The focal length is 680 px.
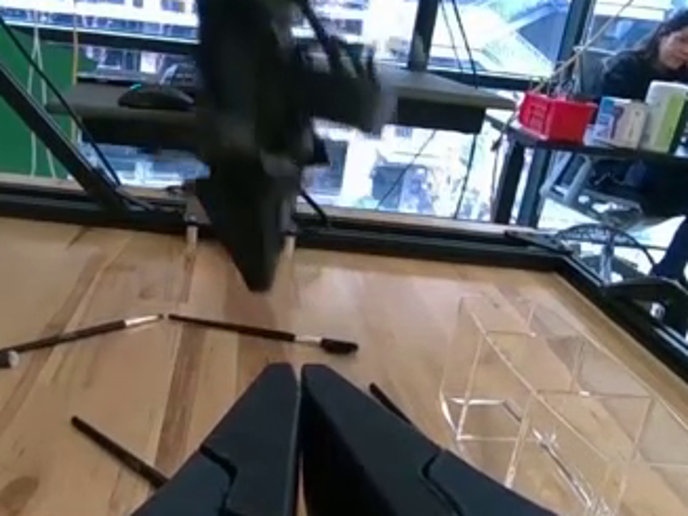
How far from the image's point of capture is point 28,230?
26.51 inches

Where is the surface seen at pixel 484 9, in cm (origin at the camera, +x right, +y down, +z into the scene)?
(66.6, -120.9, 348.4)

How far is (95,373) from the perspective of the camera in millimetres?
439

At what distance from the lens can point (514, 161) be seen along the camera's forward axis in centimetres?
272.2

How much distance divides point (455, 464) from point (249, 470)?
2.2 centimetres

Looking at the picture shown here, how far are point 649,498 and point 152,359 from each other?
324 millimetres

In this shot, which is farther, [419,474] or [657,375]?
[657,375]

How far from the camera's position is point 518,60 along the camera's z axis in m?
3.57

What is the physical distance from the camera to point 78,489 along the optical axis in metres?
0.33

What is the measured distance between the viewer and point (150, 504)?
0.06 m

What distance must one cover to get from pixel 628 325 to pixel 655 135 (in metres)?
1.90

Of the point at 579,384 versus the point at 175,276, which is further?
the point at 175,276

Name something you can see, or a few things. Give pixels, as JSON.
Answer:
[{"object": "clear plastic holder", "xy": [567, 418]}, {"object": "person", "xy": [680, 72]}]

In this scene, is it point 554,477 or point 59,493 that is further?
point 554,477

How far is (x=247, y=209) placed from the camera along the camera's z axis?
38.3cm

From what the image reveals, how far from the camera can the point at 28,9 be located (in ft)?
10.40

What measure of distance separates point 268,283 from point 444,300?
315 mm

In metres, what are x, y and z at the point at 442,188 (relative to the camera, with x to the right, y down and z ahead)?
(0.443, -0.321, 3.297)
